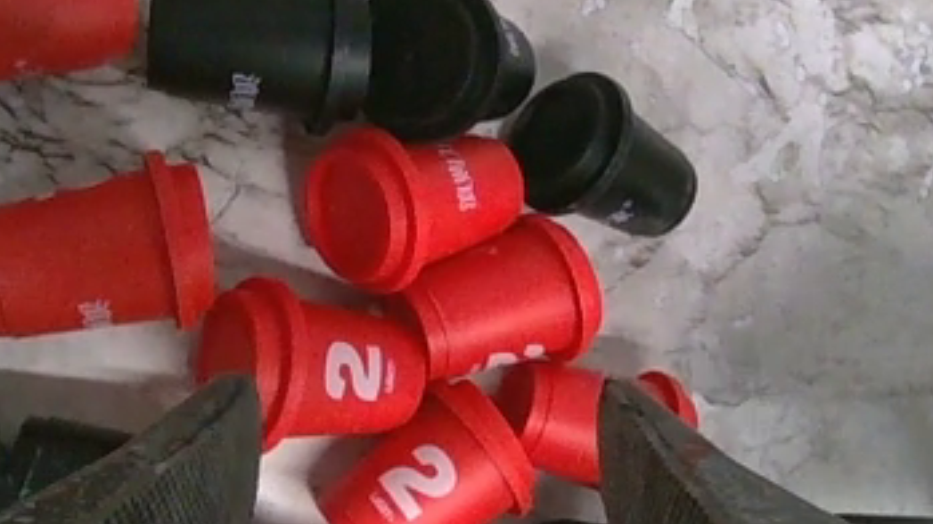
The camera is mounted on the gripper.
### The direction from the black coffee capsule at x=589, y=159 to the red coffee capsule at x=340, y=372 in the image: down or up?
down

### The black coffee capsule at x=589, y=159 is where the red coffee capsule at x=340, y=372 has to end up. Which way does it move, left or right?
right

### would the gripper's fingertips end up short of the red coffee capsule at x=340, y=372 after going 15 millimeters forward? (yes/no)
yes

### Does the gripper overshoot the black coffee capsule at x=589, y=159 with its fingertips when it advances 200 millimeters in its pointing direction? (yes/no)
yes

